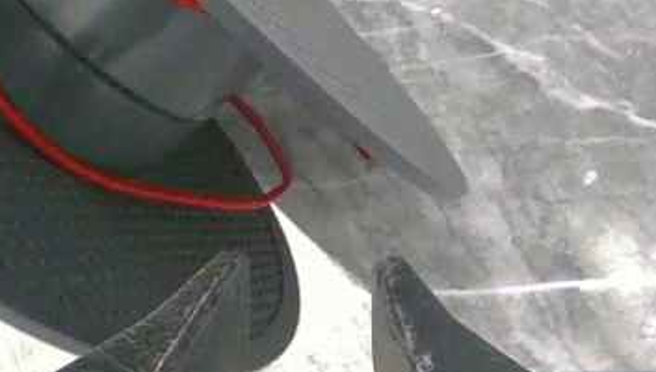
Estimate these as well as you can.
The spot at (x=12, y=332) is farther from the camera than the spot at (x=500, y=281) by 2.8 in.
Checking the spot at (x=222, y=140) against the spot at (x=77, y=231), the farther from the camera turns out to be the spot at (x=222, y=140).
From the viewpoint of this photo, the spot at (x=634, y=225) is 10.0 in away.
Taking depth into account, the spot at (x=207, y=220) and the spot at (x=77, y=231) are 2.2 in apart.
